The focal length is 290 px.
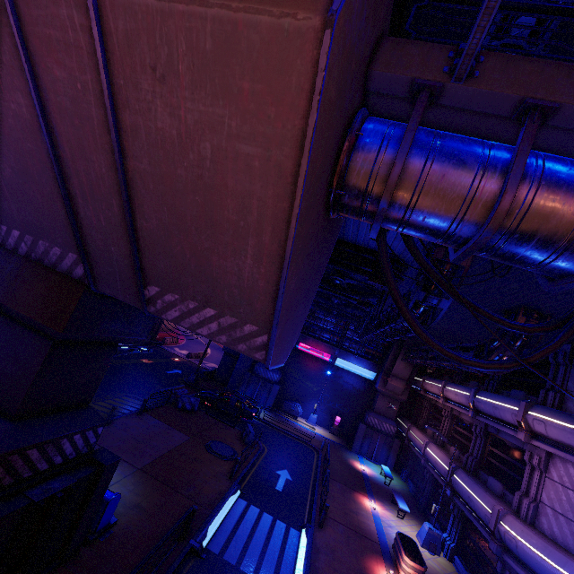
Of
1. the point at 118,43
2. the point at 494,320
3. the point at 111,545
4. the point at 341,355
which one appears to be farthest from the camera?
the point at 341,355

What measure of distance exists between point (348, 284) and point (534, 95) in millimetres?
12767

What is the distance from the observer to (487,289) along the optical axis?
11.4 m

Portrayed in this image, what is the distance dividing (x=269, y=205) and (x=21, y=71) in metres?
4.22

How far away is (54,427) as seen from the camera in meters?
7.11

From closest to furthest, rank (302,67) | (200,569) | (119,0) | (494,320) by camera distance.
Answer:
1. (302,67)
2. (119,0)
3. (494,320)
4. (200,569)

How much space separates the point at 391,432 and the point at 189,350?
32.2m

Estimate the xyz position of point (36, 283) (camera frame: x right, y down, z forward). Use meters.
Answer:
(-5.73, -0.07, 6.56)

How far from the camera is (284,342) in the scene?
19.6ft

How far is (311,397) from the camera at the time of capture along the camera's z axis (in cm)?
3316

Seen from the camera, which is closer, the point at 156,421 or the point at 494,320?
the point at 494,320

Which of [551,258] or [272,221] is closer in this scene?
[272,221]

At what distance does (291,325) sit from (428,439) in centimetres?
2193

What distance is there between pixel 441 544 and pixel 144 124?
78.5 feet

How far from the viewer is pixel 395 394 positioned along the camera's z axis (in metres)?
29.0

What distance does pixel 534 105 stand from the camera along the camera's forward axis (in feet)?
13.0

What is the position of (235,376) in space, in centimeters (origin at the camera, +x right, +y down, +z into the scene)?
(-560, 969, 3117)

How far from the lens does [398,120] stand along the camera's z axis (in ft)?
17.0

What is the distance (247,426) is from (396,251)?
16.7m

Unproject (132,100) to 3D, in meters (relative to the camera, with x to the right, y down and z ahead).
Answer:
(-2.02, -2.43, 3.75)

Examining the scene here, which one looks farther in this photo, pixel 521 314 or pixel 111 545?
pixel 521 314

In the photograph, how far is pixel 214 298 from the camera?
503 centimetres

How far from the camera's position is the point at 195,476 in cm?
1409
